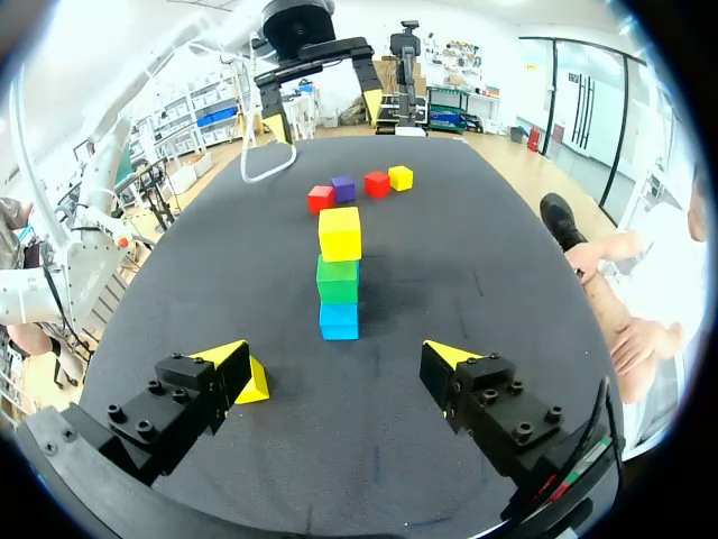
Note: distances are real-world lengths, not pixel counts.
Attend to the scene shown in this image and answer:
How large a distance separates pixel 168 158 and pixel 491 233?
4.84 meters

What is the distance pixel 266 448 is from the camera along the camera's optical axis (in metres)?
0.13

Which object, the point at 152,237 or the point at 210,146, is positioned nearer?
the point at 152,237

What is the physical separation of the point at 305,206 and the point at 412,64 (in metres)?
2.46

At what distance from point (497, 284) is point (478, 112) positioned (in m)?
4.55

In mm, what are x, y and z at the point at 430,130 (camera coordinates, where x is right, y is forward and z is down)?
(1349, 3133, -2038)

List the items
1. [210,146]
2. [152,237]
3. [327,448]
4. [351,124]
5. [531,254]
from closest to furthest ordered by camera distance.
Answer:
1. [327,448]
2. [531,254]
3. [152,237]
4. [351,124]
5. [210,146]

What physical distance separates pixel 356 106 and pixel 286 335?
3977 mm

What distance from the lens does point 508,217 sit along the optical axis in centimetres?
30.8

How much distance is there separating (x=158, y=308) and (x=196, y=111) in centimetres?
483.4

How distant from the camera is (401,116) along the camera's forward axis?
87.51 inches

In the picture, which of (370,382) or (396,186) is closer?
(370,382)

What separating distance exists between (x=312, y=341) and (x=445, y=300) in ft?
0.44

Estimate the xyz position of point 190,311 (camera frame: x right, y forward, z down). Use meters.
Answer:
(-0.180, 0.231, 0.059)

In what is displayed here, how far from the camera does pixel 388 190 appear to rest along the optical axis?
362 millimetres

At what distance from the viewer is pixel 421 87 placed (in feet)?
8.95

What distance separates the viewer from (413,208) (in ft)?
1.09

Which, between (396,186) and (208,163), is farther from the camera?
(208,163)

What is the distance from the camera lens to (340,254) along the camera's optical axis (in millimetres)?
180

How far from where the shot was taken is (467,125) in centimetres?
314.5

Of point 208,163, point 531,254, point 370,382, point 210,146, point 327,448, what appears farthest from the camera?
point 210,146

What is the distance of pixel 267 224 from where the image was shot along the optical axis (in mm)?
336

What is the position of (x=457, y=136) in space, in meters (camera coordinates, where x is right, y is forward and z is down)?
(1.747, 2.995, -1.925)
